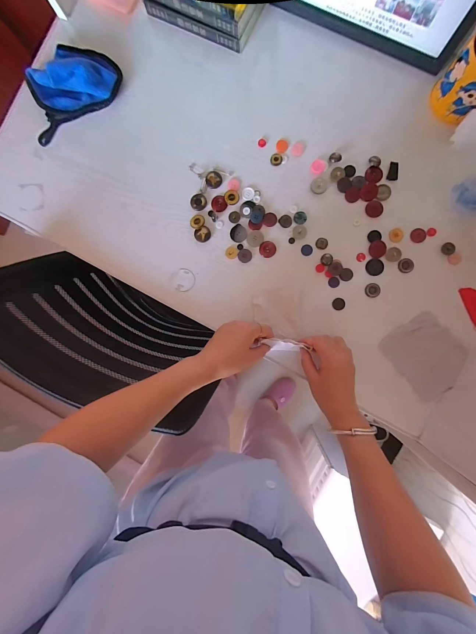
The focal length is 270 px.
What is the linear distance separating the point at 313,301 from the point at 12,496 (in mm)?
428

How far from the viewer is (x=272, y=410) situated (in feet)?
3.643

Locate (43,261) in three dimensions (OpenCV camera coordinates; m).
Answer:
(-0.395, -0.114, 0.552)

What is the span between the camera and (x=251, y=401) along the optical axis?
1.295m

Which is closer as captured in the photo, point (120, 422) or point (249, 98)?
point (120, 422)

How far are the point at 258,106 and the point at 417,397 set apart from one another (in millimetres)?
568

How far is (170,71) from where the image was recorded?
1.608 ft

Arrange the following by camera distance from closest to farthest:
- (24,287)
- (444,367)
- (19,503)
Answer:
(19,503), (444,367), (24,287)

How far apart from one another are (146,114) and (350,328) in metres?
0.535

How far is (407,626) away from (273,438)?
24.26 inches

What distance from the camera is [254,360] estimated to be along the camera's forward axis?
40.7cm

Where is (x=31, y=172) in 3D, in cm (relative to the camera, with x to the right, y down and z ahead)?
(-38.5, -27.0, 50.4)

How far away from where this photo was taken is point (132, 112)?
49.9 cm

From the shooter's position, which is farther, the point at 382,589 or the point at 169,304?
the point at 169,304

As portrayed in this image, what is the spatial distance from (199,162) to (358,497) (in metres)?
0.566

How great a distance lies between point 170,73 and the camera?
49.2 cm

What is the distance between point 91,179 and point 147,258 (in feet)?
0.615

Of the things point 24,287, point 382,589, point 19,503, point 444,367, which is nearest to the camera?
point 19,503

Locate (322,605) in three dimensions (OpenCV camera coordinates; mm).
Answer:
(58, 199, 187)

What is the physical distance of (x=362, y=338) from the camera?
1.517 feet

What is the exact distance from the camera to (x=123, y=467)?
2.321 ft

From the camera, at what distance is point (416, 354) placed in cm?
44.8
